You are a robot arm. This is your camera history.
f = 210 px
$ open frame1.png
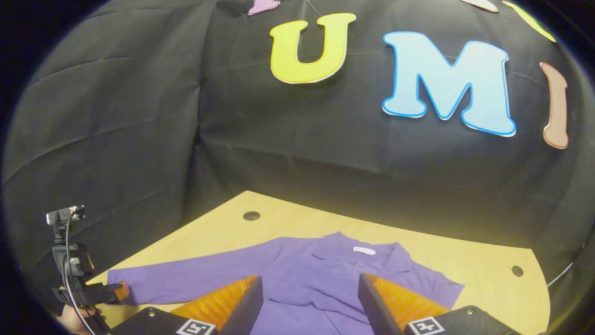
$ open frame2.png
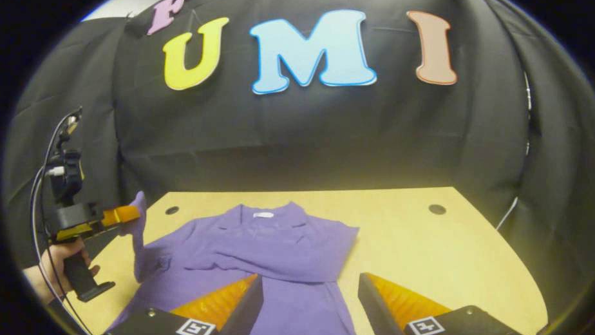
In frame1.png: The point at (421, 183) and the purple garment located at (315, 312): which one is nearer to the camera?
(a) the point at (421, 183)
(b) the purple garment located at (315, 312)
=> (b) the purple garment located at (315, 312)
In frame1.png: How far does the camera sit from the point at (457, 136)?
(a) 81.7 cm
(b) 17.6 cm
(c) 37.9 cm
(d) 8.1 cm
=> (c) 37.9 cm
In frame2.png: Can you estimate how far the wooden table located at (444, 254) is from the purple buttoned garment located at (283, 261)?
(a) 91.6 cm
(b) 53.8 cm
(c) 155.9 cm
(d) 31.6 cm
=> (d) 31.6 cm
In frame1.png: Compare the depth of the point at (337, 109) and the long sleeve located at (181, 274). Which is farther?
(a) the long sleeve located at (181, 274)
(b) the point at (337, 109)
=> (b) the point at (337, 109)
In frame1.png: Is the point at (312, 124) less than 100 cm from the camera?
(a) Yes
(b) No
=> (a) Yes
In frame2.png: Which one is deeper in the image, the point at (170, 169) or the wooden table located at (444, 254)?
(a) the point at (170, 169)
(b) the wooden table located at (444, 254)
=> (a) the point at (170, 169)
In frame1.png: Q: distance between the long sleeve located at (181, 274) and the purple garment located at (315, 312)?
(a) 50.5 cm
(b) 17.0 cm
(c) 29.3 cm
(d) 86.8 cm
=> (c) 29.3 cm
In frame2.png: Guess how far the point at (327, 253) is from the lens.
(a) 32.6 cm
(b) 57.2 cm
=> (a) 32.6 cm
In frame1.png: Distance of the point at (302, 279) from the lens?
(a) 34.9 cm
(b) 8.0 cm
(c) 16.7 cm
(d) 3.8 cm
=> (a) 34.9 cm
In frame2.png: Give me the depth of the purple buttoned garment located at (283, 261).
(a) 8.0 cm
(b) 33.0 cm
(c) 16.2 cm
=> (b) 33.0 cm
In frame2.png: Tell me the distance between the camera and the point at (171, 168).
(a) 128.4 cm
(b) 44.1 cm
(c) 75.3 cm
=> (c) 75.3 cm
